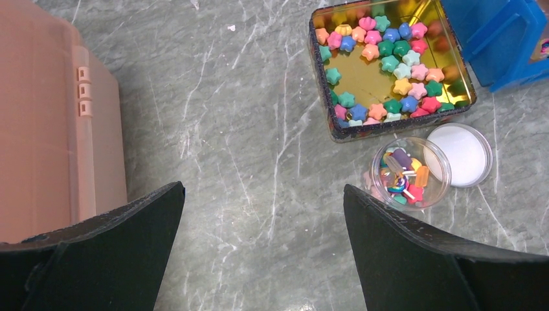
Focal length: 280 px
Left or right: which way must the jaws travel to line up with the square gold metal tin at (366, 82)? Looks like right.
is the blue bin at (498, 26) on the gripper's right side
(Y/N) Y.
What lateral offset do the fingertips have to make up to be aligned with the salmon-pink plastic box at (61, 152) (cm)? I'd say 19.4 cm left.
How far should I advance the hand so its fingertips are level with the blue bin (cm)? Estimated 24.6 cm.
